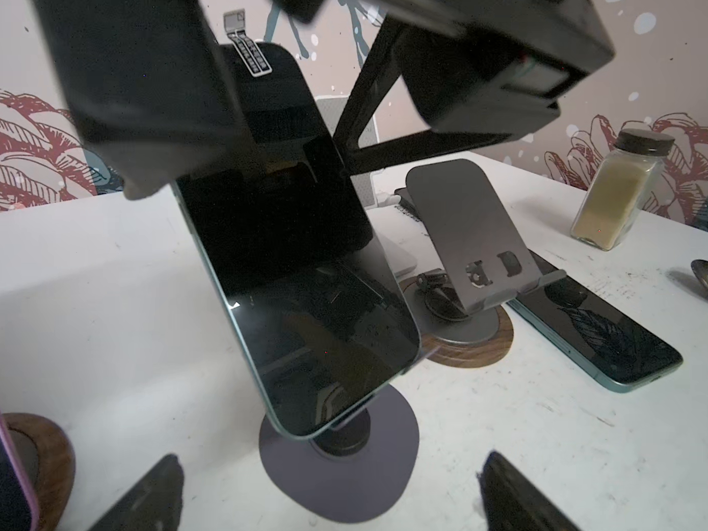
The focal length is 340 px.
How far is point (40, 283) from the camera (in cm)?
28.0
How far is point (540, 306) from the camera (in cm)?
27.1
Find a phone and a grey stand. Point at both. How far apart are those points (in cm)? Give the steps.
Phone: pixel (604, 341), depth ≈ 24.4 cm
Grey stand: pixel (346, 481), depth ≈ 16.8 cm
Gap in the image plane ≈ 19.4 cm
Depth gap = 24.4 - 16.8 = 7.6 cm
Total distance = √(gap in the image plane² + depth gap²) = √(19.4² + 7.6²) = 20.8 cm
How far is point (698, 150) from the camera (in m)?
0.45
